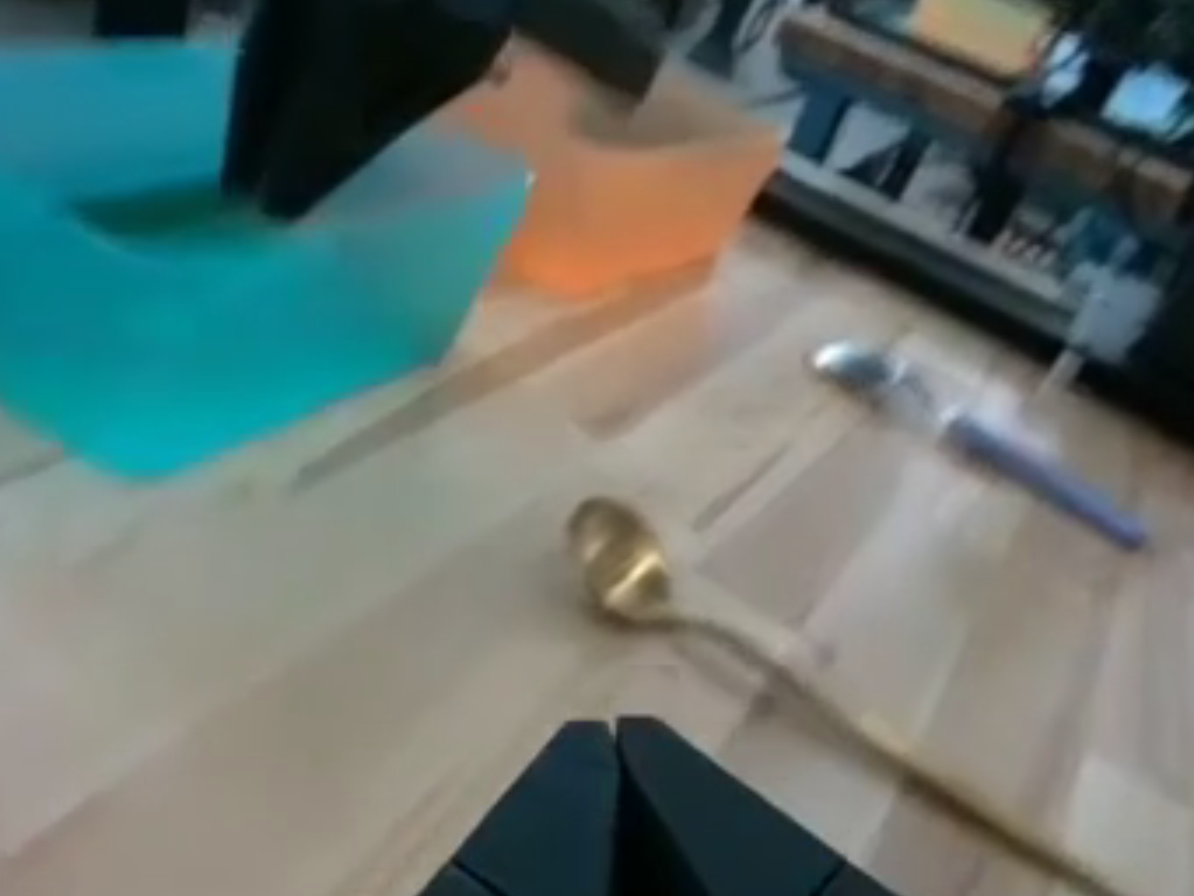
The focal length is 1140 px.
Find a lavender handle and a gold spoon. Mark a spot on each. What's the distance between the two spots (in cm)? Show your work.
Lavender handle: pixel (1013, 460), depth ~ 49.0 cm
Gold spoon: pixel (618, 544), depth ~ 31.9 cm
Offset across the image ~ 19.1 cm
Depth offset = 49.0 - 31.9 = 17.1 cm
Total distance = sqrt(offset across the image**2 + depth offset**2) = sqrt(19.1**2 + 17.1**2) = 25.6 cm
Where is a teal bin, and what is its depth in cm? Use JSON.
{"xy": [155, 320], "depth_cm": 26.3}
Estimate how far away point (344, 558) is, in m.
0.300
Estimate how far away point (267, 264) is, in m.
0.283
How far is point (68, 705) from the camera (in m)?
0.233
